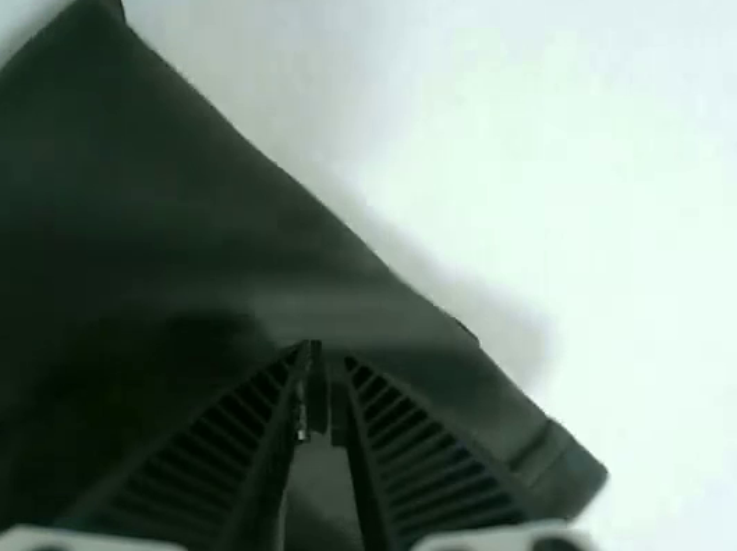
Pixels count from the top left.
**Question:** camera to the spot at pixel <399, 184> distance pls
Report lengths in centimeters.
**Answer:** approx. 16.6 centimeters

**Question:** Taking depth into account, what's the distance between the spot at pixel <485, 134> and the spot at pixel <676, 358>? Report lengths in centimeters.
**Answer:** approx. 8.6 centimeters

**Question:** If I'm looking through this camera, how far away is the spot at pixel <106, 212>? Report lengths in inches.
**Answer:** approx. 5.7 inches

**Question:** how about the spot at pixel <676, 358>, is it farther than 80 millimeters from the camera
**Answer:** yep

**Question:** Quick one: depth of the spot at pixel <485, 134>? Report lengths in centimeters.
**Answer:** approx. 16.5 centimeters

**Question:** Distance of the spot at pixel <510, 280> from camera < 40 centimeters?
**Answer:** yep

